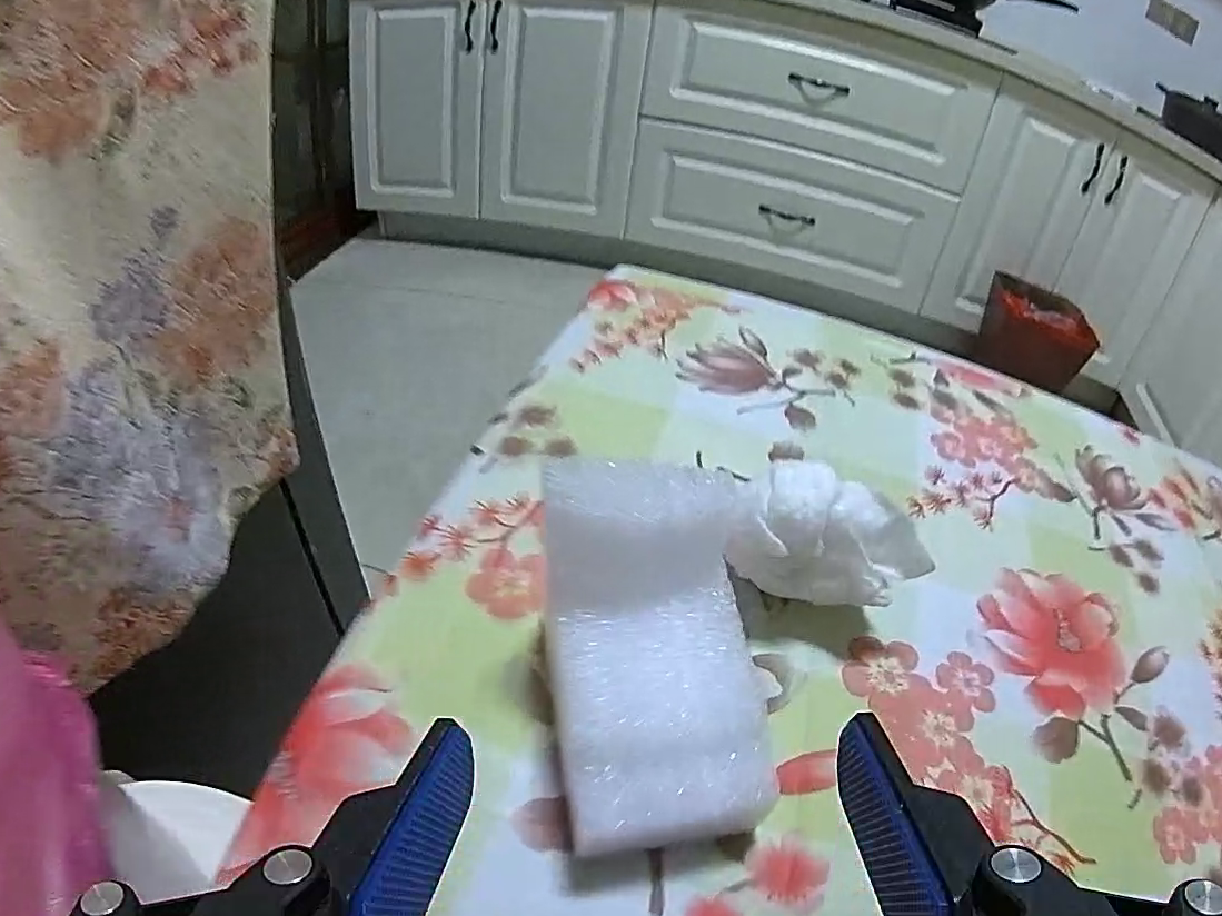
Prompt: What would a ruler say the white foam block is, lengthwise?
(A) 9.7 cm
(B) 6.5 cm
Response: (A) 9.7 cm

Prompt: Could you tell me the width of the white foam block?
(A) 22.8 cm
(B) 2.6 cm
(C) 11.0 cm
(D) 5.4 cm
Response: (D) 5.4 cm

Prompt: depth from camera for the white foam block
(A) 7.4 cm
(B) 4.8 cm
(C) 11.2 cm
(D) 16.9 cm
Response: (D) 16.9 cm

